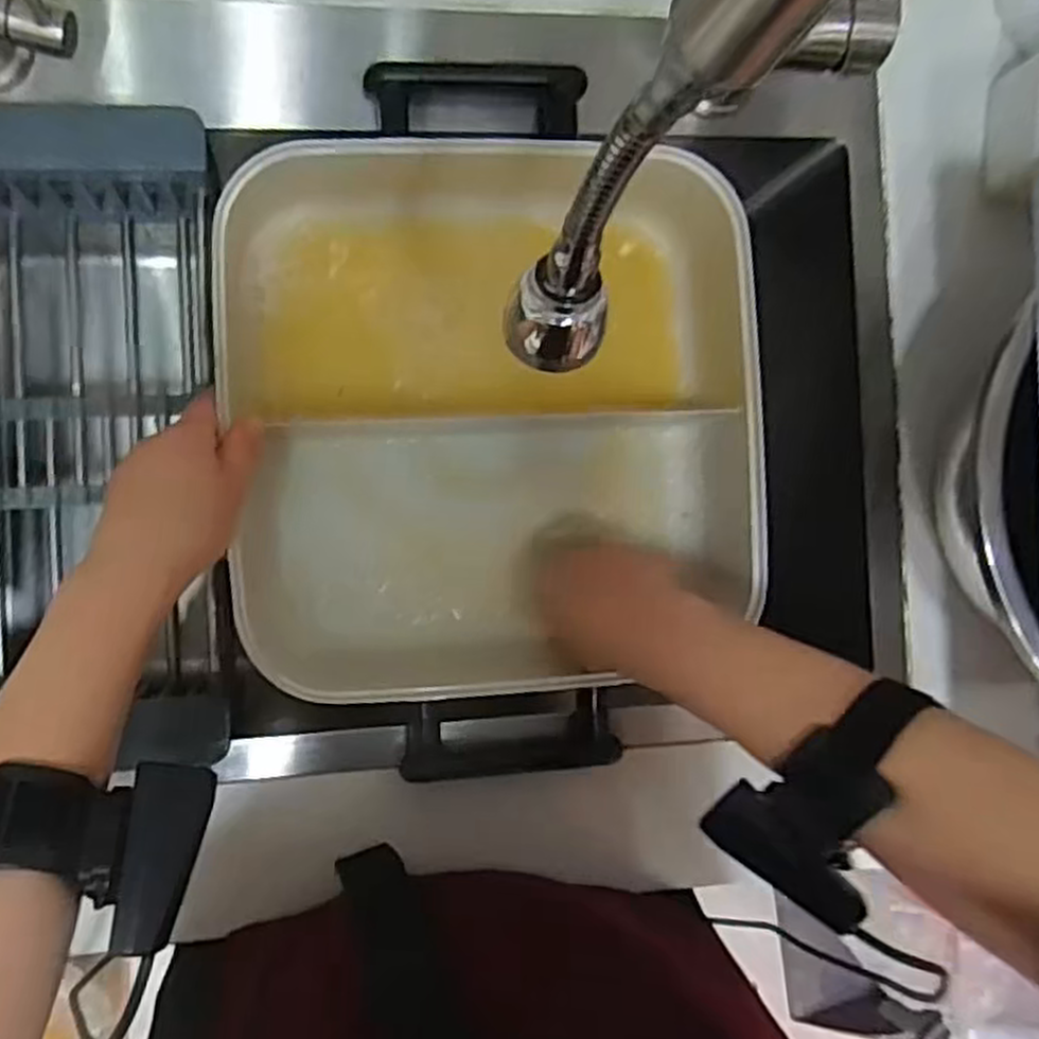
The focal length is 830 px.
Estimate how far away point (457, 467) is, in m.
0.46
